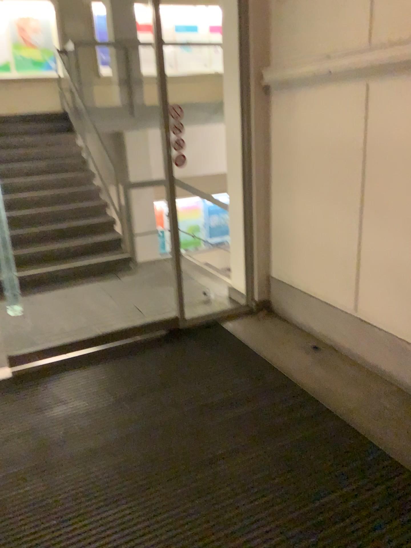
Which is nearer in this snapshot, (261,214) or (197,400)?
(197,400)

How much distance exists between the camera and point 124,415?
2.57m

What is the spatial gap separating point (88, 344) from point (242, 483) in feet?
5.98

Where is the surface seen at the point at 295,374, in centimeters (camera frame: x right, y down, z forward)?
(57, 66, 284)

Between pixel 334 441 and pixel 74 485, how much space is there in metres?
1.25

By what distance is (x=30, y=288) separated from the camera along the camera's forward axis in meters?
4.65

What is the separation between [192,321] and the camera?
3.69 meters

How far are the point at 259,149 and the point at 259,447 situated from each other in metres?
2.13

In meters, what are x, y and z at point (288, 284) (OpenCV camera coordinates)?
(0.65, 0.13, 3.53)

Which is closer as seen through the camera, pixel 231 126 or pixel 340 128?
pixel 340 128

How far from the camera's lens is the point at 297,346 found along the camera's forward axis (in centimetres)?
321

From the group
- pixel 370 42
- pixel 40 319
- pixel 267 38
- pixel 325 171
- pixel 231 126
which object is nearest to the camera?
pixel 370 42

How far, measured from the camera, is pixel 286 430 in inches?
92.4

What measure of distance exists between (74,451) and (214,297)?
2055 mm

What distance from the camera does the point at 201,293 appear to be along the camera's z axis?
4188mm

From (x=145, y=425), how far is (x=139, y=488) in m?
0.45

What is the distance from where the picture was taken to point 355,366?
2.92m

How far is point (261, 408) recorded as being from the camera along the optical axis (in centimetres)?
254

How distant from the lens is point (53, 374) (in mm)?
3043

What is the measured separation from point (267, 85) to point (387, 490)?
8.67 ft

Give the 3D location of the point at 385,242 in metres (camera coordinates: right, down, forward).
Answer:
(1.01, -0.15, 2.56)

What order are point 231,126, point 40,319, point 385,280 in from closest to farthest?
point 385,280
point 231,126
point 40,319
